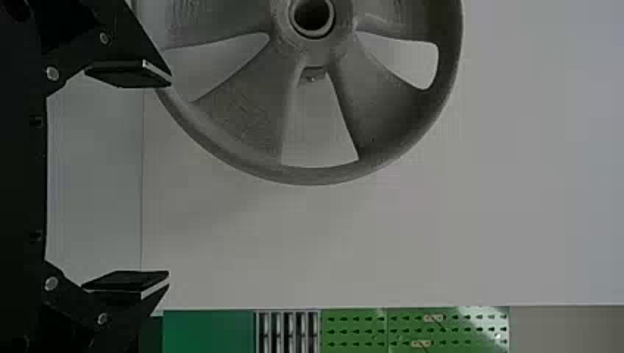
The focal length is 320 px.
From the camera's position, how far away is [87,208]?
14.59 inches

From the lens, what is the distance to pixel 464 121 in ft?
1.272

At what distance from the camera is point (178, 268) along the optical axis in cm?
37.3

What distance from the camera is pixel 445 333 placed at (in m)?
1.242

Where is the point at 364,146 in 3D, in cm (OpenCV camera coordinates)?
(4.9, -3.2, 30.7)

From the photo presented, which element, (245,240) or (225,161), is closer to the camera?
(225,161)

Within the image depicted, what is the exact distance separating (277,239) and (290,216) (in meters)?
0.030

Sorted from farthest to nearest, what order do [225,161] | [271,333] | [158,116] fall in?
[271,333], [158,116], [225,161]

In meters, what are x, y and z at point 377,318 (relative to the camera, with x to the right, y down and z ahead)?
(0.249, 0.544, 1.236)

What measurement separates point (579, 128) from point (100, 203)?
59.0 cm

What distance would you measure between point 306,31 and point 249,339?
1005 mm

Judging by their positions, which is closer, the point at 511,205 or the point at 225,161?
the point at 225,161

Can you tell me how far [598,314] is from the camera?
4.347 ft

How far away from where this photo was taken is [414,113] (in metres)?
0.303

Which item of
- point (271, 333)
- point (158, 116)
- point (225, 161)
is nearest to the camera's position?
point (225, 161)

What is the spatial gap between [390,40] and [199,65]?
233 millimetres

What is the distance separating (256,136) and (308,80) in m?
0.134

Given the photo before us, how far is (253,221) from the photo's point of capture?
1.236 ft

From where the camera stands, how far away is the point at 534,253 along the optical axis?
38.8 centimetres

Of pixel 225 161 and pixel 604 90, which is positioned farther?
pixel 604 90

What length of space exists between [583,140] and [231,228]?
1.467 feet

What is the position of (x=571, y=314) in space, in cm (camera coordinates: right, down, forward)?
(108.1, 56.5, 131.5)

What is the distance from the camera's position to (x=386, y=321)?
1237 mm
